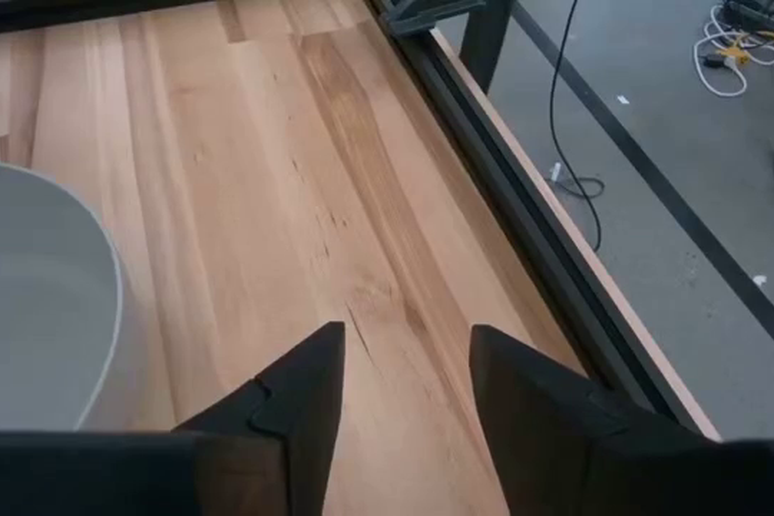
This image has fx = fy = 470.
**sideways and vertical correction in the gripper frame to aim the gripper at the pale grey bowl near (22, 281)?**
left 0.177 m; down 0.030 m

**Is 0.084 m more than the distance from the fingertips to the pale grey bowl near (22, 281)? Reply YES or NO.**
NO

